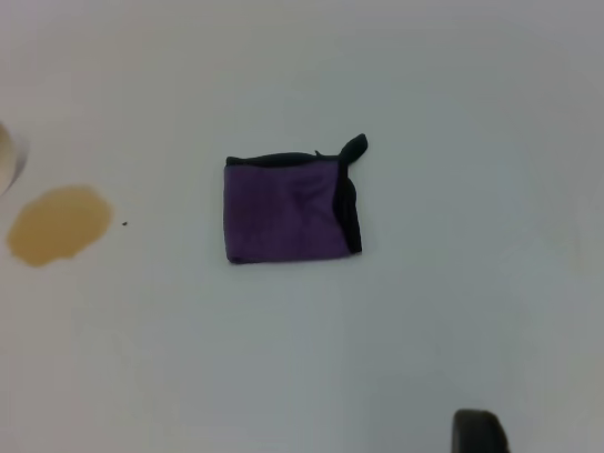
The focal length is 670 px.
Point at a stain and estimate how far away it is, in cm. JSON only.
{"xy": [58, 225], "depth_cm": 58.2}
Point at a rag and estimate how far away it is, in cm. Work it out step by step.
Location: (292, 209)
Endpoints: (223, 205), (356, 196)
Apparent size = √((356 - 223)² + (205 - 196)²) = 133 px
Actual size ≈ 11.4 cm
Depth = focal length · actual size / apparent size = 670 · 11.4 / 133 = 57.4 cm
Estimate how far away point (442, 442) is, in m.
0.470
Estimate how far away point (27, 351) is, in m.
0.518
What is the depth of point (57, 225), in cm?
58.2
